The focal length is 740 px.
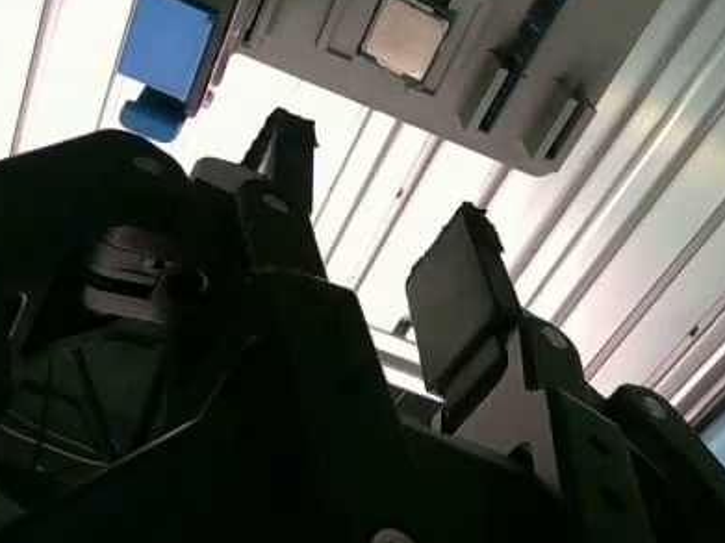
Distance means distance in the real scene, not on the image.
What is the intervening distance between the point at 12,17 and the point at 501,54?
0.784 feet

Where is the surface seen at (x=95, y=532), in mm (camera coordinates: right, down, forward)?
(-23, 22, 62)

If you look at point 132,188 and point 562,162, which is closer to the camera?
point 132,188

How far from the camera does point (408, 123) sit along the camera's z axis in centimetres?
36.8

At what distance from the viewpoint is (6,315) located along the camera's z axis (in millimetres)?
73

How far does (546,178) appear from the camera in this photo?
39.5 cm

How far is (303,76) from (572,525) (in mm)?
304

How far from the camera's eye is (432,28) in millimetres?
331

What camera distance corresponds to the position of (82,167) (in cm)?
9.8

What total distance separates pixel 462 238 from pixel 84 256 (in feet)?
0.243

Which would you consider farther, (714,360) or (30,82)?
(714,360)

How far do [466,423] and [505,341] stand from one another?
0.015 meters

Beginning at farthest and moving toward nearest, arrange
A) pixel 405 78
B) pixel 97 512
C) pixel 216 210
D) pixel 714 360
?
pixel 714 360
pixel 405 78
pixel 216 210
pixel 97 512

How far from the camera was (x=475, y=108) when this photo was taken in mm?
342

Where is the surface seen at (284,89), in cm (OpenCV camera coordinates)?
(-3.9, -9.2, 36.7)

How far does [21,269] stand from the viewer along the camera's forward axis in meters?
0.078

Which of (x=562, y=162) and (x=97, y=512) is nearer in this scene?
(x=97, y=512)

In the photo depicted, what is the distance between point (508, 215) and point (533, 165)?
0.036 metres

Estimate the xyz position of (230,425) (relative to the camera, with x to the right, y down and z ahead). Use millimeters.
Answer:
(-14, 16, 79)

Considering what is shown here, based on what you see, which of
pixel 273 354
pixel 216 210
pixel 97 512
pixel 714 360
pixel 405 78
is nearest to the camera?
pixel 97 512

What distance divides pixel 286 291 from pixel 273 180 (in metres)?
0.037

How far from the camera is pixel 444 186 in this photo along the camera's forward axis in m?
0.398

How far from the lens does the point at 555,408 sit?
9.9cm
